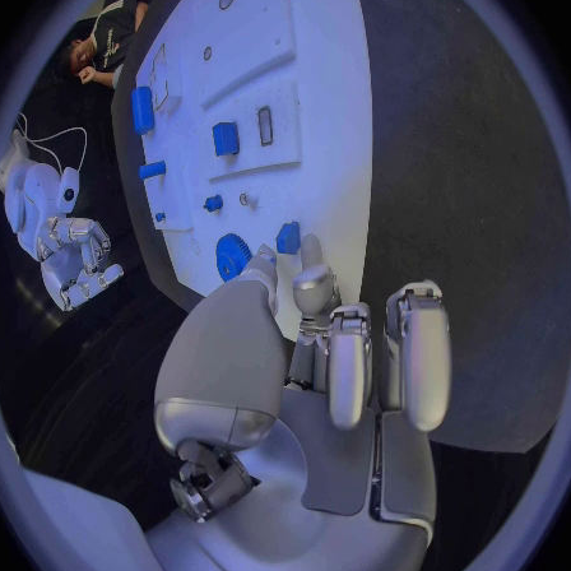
Of the point at column 162, row 154 and the point at column 151, row 223, which one is farther from the camera?
=> The point at column 151, row 223
The point at column 204, row 173 farther than the point at column 310, row 147 by?
=> 55 mm
Depth to the point at column 296, row 131, please.
=> 114 mm
How far do you reckon the point at column 151, row 223 is from the point at column 310, row 147?
=> 420 mm
Quick check: how far is the point at column 162, row 154 from the point at column 370, row 203?
=> 296 mm
